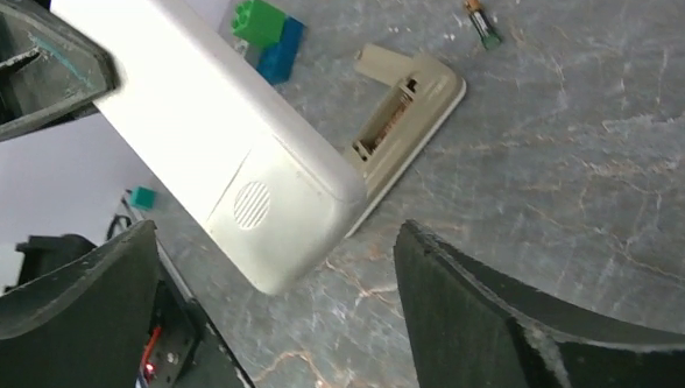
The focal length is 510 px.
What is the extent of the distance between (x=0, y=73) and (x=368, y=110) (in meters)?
0.25

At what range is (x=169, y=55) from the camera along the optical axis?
148 millimetres

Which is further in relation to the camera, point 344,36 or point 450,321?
point 344,36

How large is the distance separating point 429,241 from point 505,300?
0.117 feet

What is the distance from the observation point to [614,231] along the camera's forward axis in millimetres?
232

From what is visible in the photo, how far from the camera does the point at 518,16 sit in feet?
1.01

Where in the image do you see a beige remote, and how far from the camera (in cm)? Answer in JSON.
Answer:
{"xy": [409, 107], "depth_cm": 31.8}

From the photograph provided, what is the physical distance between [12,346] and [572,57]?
28.0 centimetres

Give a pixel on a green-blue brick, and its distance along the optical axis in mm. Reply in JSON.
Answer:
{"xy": [269, 32], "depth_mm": 483}

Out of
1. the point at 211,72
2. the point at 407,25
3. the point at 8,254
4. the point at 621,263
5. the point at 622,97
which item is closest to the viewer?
the point at 211,72

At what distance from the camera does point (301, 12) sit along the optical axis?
1.704 feet

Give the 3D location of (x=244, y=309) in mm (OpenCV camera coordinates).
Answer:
(-84, 97, 423)

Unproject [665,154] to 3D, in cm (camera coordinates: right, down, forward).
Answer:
(13.4, -1.7, 22.7)

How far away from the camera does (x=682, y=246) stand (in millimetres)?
213

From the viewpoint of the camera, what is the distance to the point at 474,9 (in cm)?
32.3

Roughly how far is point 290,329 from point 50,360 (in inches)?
11.96

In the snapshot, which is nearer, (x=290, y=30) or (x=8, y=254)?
(x=8, y=254)

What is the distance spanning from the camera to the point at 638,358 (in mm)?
53

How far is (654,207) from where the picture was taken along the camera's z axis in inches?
8.83
